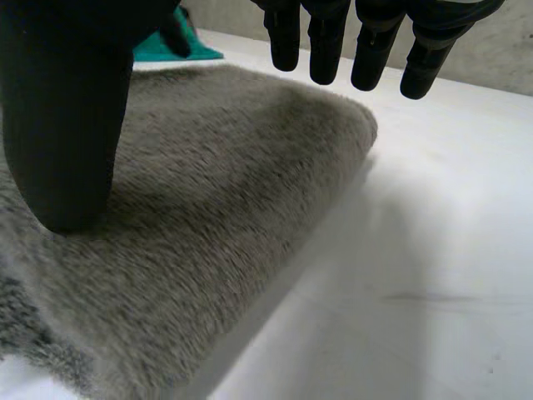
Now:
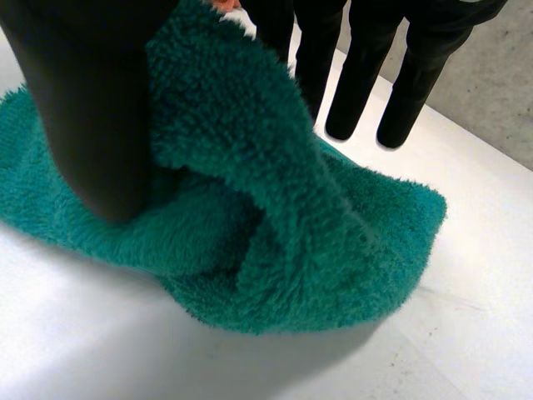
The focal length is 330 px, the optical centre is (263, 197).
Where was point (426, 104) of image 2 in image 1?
hidden
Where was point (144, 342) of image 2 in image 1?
out of view
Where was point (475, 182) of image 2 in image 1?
[488, 134]
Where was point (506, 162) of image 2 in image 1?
[519, 100]
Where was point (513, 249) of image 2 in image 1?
out of view
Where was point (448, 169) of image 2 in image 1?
[452, 130]
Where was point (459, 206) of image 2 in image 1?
[477, 169]
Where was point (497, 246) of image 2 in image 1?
out of view
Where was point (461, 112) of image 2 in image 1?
[449, 65]
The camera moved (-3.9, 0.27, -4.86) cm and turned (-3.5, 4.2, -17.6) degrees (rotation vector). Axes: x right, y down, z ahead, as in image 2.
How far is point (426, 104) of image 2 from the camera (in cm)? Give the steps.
Match in image 1: hidden, so can't triangulate
Depth by eye ≈ 62.9 cm
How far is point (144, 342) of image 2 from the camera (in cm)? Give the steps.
Match in image 1: out of view, so can't triangulate
Depth by eye ≈ 12.8 cm
